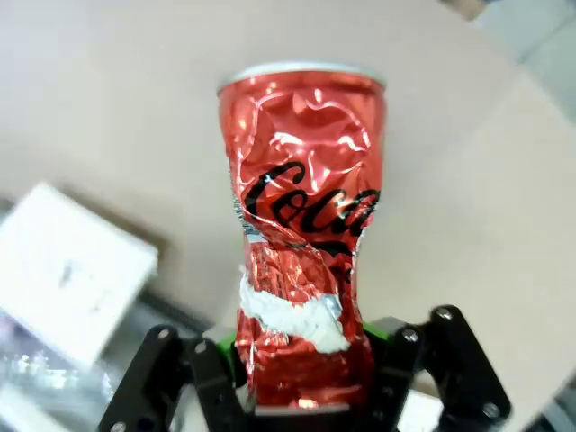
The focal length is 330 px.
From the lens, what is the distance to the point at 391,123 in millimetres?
169

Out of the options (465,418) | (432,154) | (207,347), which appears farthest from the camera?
(432,154)

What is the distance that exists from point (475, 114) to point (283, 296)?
0.486 feet

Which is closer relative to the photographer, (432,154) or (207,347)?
(207,347)

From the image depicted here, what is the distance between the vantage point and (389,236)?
0.591 feet

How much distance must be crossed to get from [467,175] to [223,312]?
17.5 centimetres

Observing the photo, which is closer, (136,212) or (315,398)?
(315,398)

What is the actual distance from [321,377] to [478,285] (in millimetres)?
131

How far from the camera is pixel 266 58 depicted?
0.171m

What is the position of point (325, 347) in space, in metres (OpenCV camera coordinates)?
(0.014, 0.039, 0.099)

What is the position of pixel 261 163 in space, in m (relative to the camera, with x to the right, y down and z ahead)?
(-0.006, -0.018, 0.098)

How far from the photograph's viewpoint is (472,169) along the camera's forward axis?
162mm

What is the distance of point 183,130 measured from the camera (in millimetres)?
192

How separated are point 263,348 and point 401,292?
0.379 feet

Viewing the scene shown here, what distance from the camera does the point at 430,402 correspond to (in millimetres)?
198

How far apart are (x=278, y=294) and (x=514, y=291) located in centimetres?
16.5

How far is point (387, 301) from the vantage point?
0.189m

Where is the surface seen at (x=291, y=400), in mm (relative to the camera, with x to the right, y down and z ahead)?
(3, 59, 99)

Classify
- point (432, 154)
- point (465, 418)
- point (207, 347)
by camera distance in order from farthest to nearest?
point (432, 154) > point (207, 347) > point (465, 418)

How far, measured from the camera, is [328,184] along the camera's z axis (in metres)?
0.093

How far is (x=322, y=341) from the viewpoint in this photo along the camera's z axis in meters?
0.099

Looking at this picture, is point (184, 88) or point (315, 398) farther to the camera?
point (184, 88)
